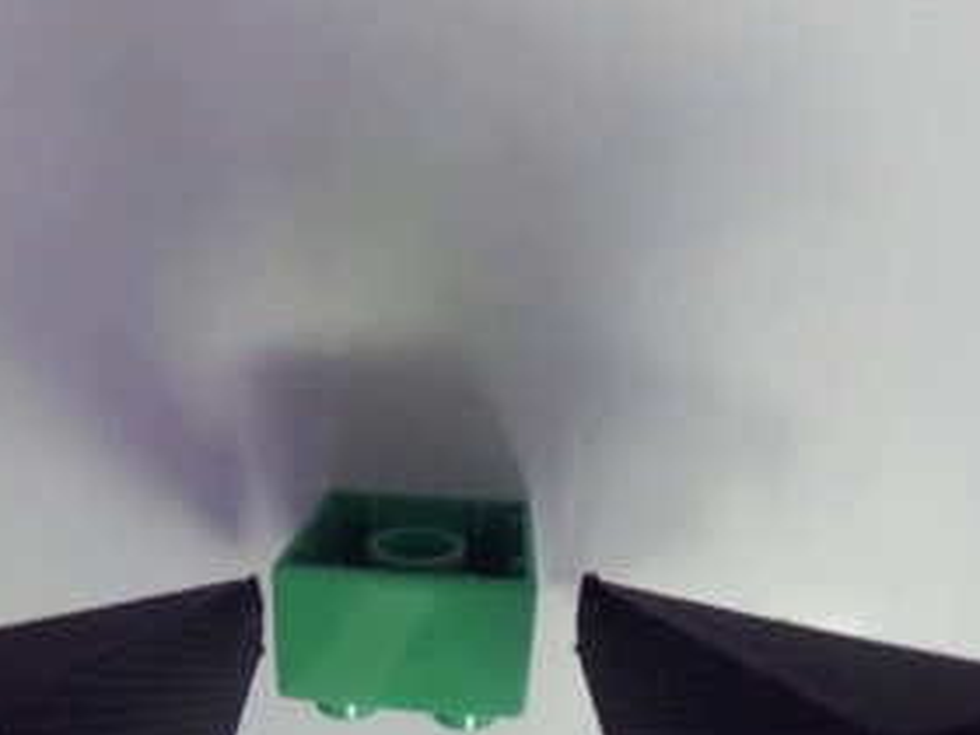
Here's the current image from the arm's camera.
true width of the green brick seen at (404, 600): 1.2 inches
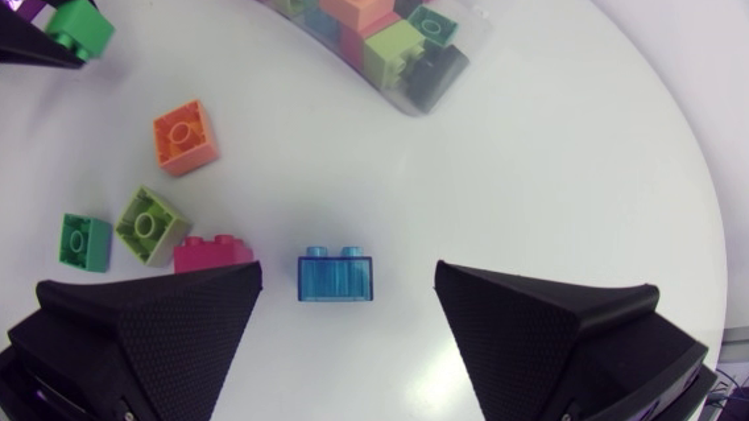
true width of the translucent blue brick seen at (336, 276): 0.8 inches
